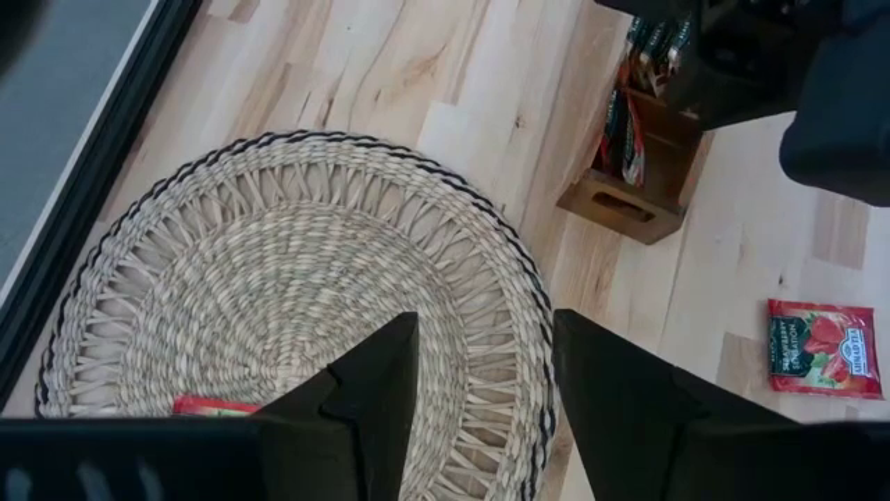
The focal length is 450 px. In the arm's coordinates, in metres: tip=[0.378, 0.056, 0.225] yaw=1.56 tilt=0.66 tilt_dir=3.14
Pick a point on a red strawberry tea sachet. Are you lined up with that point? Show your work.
Red strawberry tea sachet: at (823, 355)
Going straight down, the gripper lands at: (467, 377)
Gap right in the image: about 0.249 m
Gap up in the image: about 0.012 m
Image right, in the arm's axes = (cos(yaw), sin(yaw)) = (cos(1.56), sin(1.56)) = (0.011, 1.000)
Image up, in the arm's axes = (-sin(yaw), cos(yaw)) = (-1.000, 0.011)
Move = gap right * image right + gap up * image up = 0.249 * (0.011, 1.000) + 0.012 * (-1.000, 0.011) = (-0.009, 0.249) m
Target = tip + move = (0.378, 0.056) + (-0.009, 0.249) = (0.369, 0.305) m
Length of the move = sqrt((-0.009)^2 + 0.249^2) = 0.249 m
Lined up (within 0.02 m)? 0.249 >= 0.02, so no
